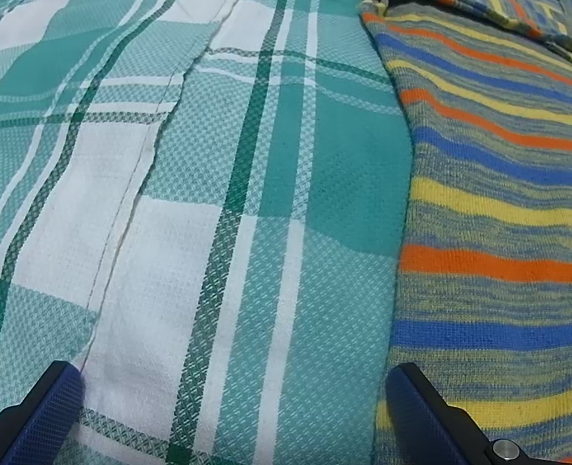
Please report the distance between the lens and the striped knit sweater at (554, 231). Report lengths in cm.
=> Measured from the camera, the striped knit sweater at (554, 231) is 13.8 centimeters away.
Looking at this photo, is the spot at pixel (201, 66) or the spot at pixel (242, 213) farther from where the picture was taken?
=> Seen from the camera, of the spot at pixel (201, 66) and the spot at pixel (242, 213) the further one is the spot at pixel (201, 66).
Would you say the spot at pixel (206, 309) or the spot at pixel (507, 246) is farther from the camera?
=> Of the spot at pixel (206, 309) and the spot at pixel (507, 246), the more remote from the camera is the spot at pixel (507, 246).
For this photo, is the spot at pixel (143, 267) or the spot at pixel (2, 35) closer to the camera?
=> Comparing the spot at pixel (143, 267) with the spot at pixel (2, 35), the nearer to the camera is the spot at pixel (143, 267).
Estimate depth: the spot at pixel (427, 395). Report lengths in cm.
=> Measured from the camera, the spot at pixel (427, 395) is 8.8 centimeters away.
